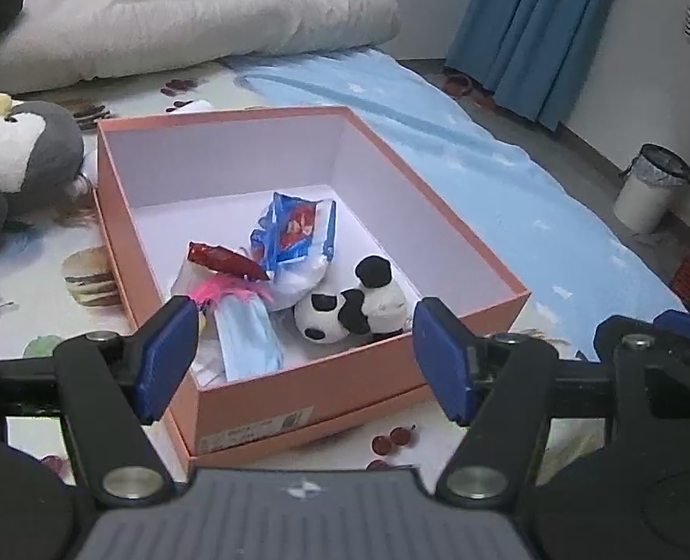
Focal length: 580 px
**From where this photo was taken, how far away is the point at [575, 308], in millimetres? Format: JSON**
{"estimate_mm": 706}

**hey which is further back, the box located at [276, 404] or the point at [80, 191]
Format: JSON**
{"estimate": "point at [80, 191]"}

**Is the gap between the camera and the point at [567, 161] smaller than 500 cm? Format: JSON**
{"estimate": true}

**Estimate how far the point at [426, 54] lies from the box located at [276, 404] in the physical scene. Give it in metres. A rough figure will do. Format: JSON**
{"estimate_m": 2.41}

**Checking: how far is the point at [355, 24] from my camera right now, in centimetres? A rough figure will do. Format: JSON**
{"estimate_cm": 109}

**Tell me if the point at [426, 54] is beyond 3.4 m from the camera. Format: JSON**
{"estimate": false}

